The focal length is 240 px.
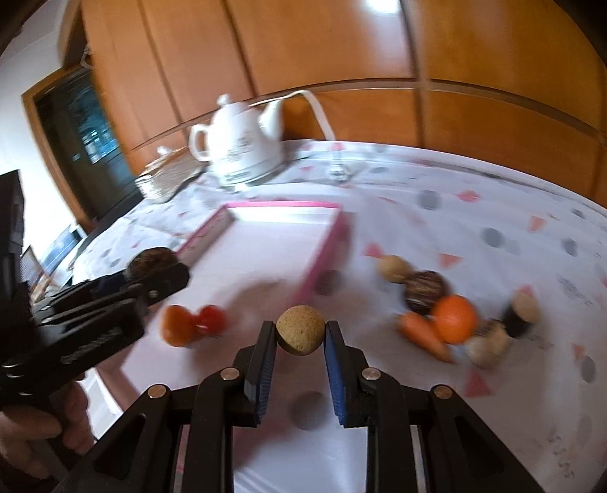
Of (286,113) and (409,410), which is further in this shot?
(286,113)

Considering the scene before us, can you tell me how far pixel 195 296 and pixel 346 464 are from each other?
0.228 meters

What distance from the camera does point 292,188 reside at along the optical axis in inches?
14.62

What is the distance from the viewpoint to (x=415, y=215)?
0.283 meters

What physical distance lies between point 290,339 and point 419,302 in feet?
0.408

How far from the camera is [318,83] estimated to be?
41.5 centimetres

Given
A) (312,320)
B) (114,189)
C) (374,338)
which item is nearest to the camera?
(312,320)

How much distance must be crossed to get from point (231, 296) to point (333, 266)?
0.110 m

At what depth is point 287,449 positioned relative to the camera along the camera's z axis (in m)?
0.122

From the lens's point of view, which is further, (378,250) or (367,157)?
(367,157)

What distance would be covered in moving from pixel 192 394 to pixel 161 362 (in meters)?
0.175

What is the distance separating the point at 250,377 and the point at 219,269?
8.86 inches

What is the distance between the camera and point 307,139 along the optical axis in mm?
498

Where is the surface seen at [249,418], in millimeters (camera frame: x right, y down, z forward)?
(-17, 54, 61)

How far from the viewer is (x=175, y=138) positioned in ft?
2.534

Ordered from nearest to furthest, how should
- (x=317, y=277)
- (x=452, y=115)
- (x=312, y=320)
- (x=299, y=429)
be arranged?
(x=312, y=320) → (x=299, y=429) → (x=317, y=277) → (x=452, y=115)

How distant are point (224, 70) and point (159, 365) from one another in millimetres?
648

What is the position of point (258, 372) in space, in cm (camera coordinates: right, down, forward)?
(-1.6, 4.4, 7.7)

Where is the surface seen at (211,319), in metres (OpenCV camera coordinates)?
(-0.082, 0.063, 0.196)

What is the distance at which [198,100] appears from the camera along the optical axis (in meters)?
0.593

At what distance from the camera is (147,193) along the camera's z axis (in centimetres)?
57.3

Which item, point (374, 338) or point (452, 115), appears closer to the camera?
point (374, 338)

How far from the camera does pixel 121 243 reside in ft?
1.510
